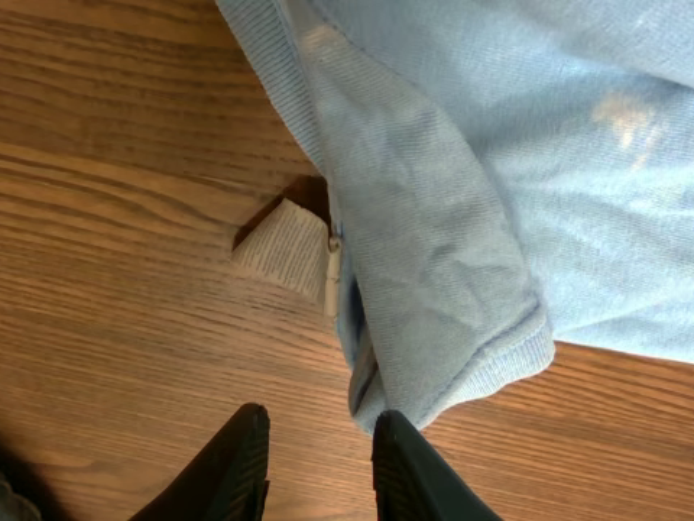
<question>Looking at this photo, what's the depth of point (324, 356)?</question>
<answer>18.4 centimetres</answer>
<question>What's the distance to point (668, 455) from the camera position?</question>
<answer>20.4 centimetres</answer>
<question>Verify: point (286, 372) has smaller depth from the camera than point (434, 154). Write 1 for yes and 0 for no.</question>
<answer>0</answer>
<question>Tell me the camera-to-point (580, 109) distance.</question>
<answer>13.3 centimetres</answer>
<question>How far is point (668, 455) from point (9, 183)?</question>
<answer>27.7 centimetres</answer>
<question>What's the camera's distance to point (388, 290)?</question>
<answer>14.4 centimetres</answer>
